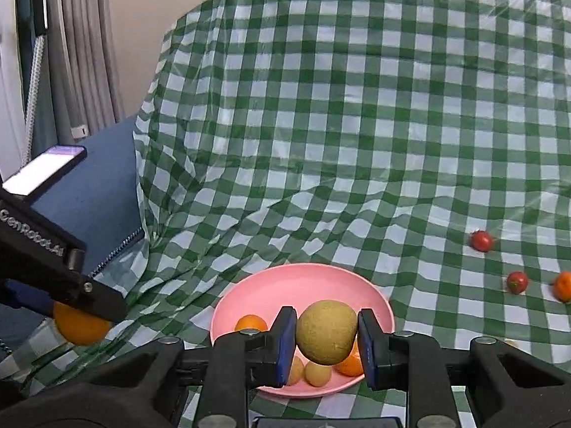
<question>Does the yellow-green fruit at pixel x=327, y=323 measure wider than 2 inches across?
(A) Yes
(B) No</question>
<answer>B</answer>
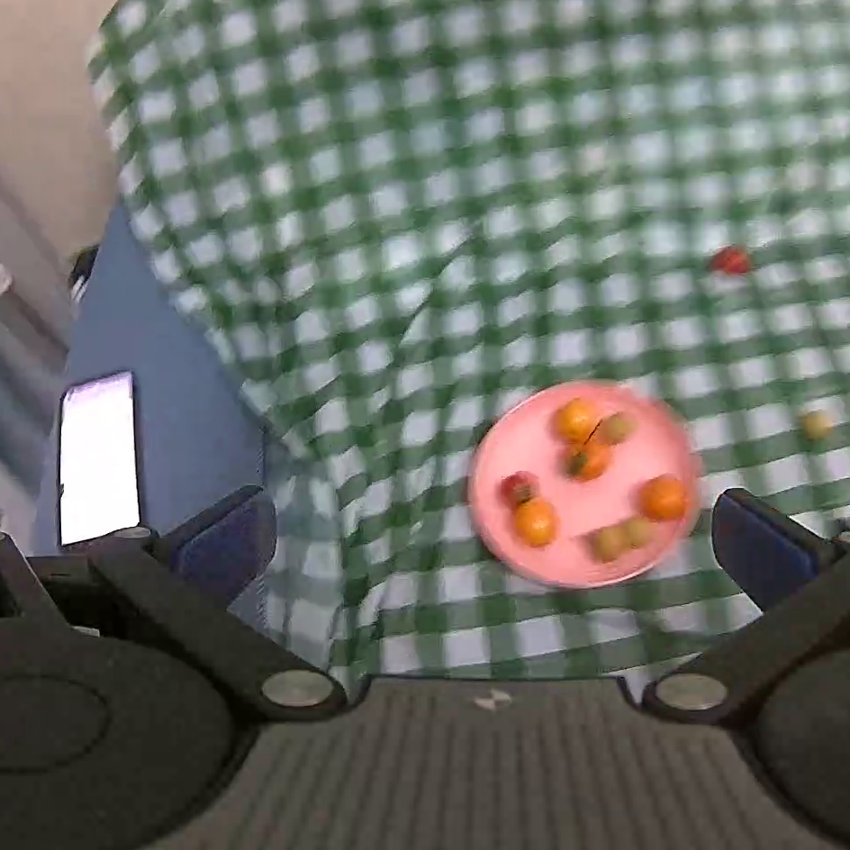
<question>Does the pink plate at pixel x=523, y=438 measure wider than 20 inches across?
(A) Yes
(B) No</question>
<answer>B</answer>
